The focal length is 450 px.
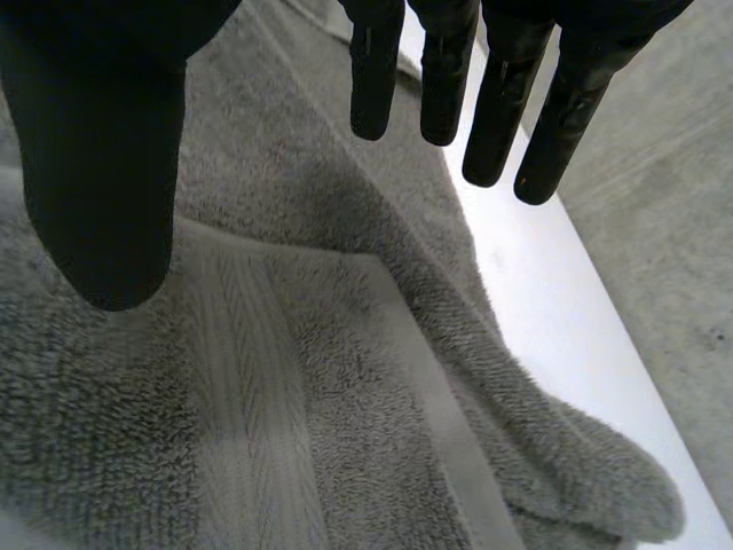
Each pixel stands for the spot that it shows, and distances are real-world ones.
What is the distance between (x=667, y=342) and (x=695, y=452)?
11.3 cm

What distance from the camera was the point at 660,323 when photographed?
1.630 ft

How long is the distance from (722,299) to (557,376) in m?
0.222

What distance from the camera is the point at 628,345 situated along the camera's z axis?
502 millimetres

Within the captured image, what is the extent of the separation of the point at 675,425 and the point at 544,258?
227 millimetres

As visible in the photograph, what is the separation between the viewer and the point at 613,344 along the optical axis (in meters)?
0.482

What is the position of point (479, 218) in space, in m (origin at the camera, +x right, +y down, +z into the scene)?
(0.113, -0.051, 0.436)

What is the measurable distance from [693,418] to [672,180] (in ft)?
0.849

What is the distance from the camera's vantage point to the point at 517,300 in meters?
0.406

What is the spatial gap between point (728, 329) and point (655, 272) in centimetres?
8.8

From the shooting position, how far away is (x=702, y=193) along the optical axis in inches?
18.93

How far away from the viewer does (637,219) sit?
1.722 ft

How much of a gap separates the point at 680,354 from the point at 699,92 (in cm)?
28.9

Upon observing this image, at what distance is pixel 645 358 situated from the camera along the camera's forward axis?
0.503m

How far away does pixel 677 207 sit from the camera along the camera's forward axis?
0.496 m

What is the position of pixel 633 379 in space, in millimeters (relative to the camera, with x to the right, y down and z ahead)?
(286, 114, 472)

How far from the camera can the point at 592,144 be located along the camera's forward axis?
0.571m

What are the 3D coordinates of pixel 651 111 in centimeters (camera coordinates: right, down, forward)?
(33.9, -18.7, 52.5)
